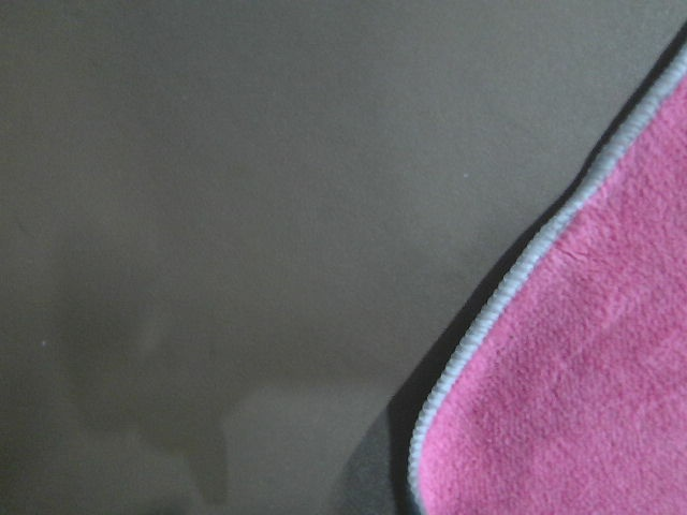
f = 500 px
**What depth does the camera see the towel at column 580, row 377 at?**
159 mm

**Less than 100 mm from the camera: is that where the spot at pixel column 224, row 93 is? (Y/N)**
N

**Tell me the distance from the camera to the spot at pixel column 177, row 267.**
156 mm

**How far from the camera would you say the spot at pixel column 569, row 199 is?**
157 mm

**Tell me how far into the scene the spot at pixel column 44, row 438 sits, measured from the camera.**
158 mm

**Depth to the spot at pixel column 184, row 417, please.**
159 mm

